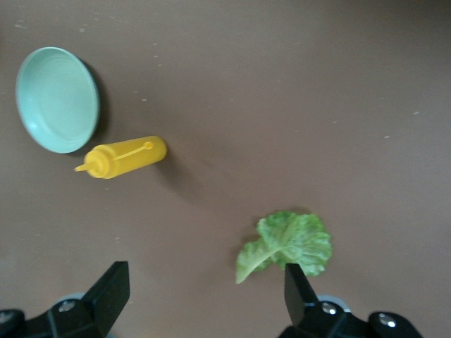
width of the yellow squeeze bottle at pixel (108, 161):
0.05 m
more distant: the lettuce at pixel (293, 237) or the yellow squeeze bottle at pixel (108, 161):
the lettuce
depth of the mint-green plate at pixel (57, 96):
0.54 m
